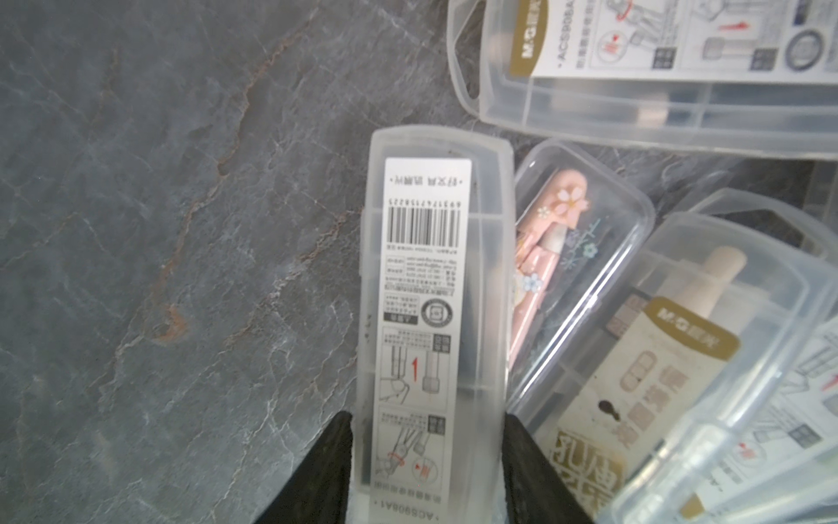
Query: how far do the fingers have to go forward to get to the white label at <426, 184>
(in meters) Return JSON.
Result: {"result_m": 0.014}
